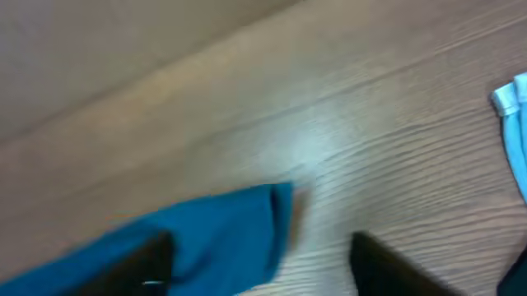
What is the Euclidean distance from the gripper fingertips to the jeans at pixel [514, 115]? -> That's about 0.398 metres.
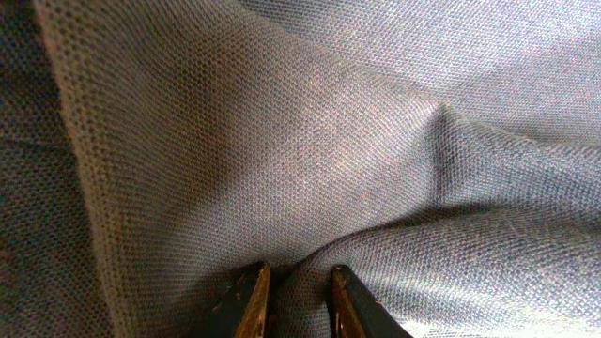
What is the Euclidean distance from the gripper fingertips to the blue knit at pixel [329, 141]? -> That's about 0.044 metres.
